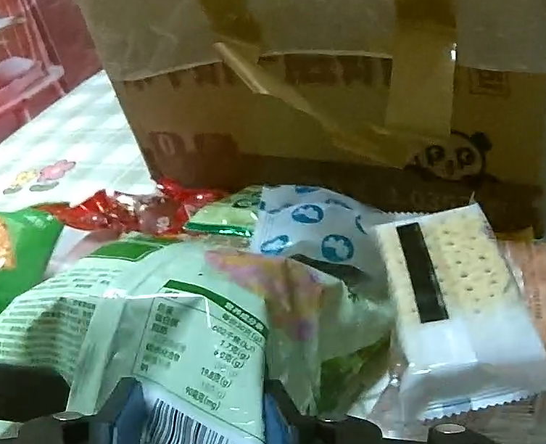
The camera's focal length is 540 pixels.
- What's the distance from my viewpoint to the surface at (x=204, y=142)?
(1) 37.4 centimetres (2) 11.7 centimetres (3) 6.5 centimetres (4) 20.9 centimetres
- (1)
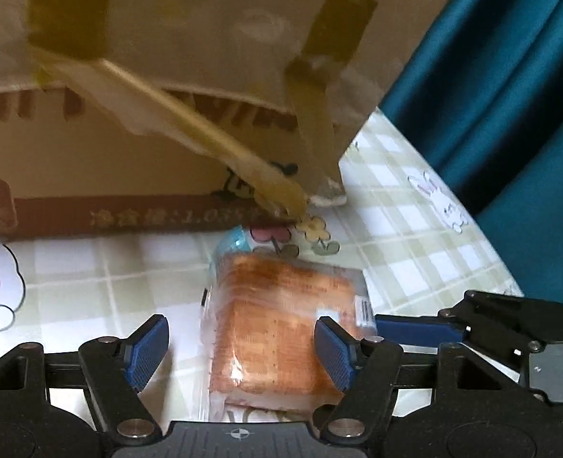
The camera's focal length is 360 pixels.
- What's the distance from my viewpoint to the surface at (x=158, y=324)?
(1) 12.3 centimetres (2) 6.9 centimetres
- (1)
